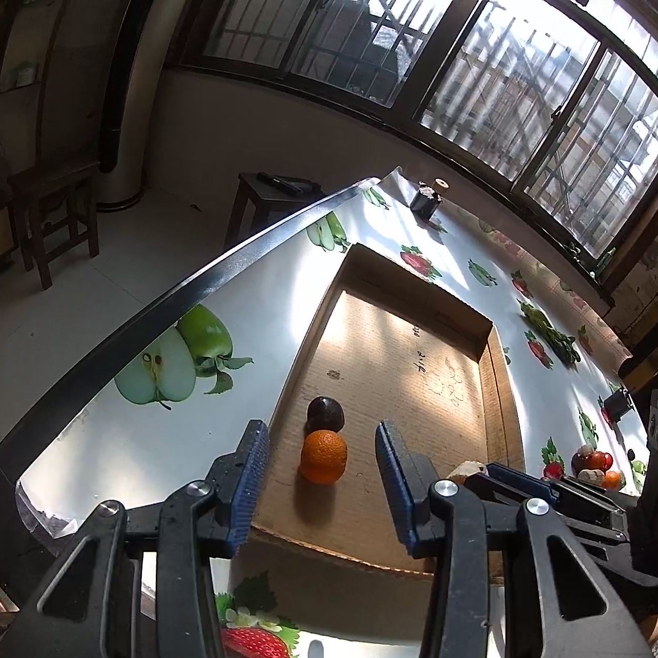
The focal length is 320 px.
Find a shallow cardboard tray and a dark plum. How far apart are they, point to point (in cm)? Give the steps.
Shallow cardboard tray: at (406, 370), depth: about 28.7 cm
Dark plum: at (325, 414), depth: about 20.2 cm
Difference in the image plane: about 8.0 cm
Depth difference = 28.7 - 20.2 = 8.5 cm
Straight-line distance = sqrt(difference in the image plane^2 + depth difference^2) = sqrt(8.0^2 + 8.5^2) = 11.7 cm
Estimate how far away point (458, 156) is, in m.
1.158
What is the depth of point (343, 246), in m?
0.395
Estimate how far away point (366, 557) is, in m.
0.165
